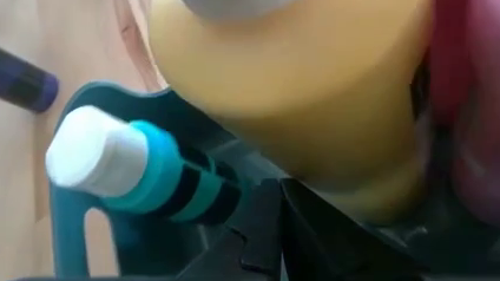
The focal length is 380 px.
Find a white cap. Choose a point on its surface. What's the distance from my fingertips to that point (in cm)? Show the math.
Where the fingertips would meet: at (286, 191), depth ≈ 10.9 cm
White cap: at (96, 156), depth ≈ 11.8 cm
Ahead = object depth - fingertip depth = 11.8 - 10.9 = 0.9 cm
Right of the fingertips ≈ -5.8 cm
Down from the fingertips ≈ -0.9 cm
Total distance = √(ahead² + right² + down²) = √(0.9² + (-5.8)² + (-0.9)²) = 5.9 cm
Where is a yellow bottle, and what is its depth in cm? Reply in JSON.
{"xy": [290, 15], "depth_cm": 5.7}
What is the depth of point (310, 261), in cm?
7.3
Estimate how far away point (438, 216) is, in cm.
15.9
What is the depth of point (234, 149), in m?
0.210
